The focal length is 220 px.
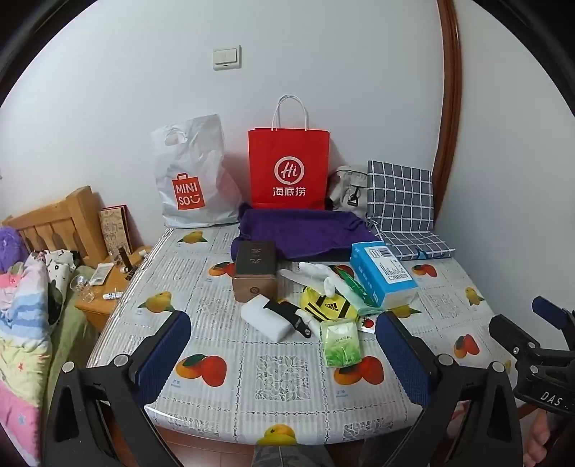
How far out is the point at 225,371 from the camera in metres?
0.291

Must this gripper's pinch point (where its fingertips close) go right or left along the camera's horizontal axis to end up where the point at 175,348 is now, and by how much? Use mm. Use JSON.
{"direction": "left", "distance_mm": 50}

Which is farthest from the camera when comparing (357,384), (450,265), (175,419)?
(450,265)

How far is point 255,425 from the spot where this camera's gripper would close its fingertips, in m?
0.226

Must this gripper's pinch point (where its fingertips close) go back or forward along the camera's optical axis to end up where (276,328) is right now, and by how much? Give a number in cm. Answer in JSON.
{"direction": "forward", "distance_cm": 20.1}

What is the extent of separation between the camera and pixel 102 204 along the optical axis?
0.730m

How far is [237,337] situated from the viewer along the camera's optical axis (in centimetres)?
34.4

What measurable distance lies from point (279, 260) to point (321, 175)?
28.8 centimetres

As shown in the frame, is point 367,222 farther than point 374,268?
Yes

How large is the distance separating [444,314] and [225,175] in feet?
2.123

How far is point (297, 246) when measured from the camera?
0.556m

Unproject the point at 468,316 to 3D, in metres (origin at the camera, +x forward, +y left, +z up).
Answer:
(0.355, -0.421, -0.152)

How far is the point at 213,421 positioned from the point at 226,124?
2.476 ft

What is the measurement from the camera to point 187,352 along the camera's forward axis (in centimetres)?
31.1

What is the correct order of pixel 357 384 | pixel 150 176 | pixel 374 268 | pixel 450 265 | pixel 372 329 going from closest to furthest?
pixel 357 384
pixel 372 329
pixel 374 268
pixel 450 265
pixel 150 176

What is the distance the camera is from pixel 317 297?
383 millimetres

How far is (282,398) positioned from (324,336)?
4.49 inches

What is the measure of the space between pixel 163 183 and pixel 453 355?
2.655 ft

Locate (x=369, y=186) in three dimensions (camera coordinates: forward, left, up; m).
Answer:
(0.585, -0.246, 0.183)

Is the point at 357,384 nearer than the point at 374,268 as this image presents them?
Yes

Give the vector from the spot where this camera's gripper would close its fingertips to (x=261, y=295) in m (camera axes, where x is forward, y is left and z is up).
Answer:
(0.252, 0.039, -0.046)

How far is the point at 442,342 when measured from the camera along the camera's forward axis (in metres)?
0.316

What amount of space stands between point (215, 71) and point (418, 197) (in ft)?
2.517

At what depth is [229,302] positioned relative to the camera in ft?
1.351

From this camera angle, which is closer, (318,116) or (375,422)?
(375,422)

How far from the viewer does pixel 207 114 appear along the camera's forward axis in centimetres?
58.9

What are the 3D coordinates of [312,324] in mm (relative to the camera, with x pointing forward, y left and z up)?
(356, -48, -125)
